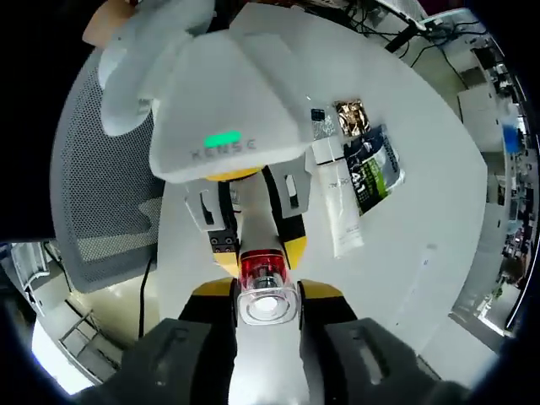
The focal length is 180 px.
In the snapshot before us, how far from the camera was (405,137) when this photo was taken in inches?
10.28

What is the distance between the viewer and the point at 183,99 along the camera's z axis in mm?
39

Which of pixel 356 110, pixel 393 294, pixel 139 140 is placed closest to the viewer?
pixel 139 140

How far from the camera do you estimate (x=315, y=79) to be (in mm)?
238

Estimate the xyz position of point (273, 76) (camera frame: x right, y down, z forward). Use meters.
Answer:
(0.001, -0.036, 0.042)

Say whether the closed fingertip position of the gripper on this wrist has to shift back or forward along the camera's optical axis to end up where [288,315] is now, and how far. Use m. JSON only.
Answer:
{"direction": "back", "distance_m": 0.027}

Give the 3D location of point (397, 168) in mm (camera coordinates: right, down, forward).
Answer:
(240, -63, 263)

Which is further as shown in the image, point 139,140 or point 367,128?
point 367,128

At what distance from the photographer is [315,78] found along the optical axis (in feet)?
0.78

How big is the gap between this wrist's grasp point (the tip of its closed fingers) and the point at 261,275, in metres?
0.03

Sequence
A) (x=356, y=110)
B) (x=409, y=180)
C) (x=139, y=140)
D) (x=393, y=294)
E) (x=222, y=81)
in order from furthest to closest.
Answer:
(x=393, y=294)
(x=409, y=180)
(x=356, y=110)
(x=139, y=140)
(x=222, y=81)

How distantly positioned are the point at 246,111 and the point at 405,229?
0.38 m

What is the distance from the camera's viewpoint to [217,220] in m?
0.13

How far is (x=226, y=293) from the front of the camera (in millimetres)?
86

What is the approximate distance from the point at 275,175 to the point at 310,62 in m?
0.26

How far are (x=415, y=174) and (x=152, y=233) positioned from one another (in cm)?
52.1

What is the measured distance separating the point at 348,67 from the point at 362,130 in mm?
132

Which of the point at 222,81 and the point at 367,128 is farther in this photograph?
the point at 367,128

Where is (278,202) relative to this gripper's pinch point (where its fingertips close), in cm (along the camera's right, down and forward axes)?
(-0.4, -5.6, 0.4)

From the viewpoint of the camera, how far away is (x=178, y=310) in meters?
0.27

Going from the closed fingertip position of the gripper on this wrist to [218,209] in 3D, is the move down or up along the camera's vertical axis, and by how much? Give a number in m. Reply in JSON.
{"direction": "up", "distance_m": 0.050}

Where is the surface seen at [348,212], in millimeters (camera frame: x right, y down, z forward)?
(117, 15, 243)

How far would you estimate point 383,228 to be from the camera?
27.5 cm

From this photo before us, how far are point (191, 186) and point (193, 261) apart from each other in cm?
18.6

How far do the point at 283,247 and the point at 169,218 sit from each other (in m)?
0.20

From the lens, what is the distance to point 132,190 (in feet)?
0.70

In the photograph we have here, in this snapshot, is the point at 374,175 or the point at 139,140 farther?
the point at 374,175
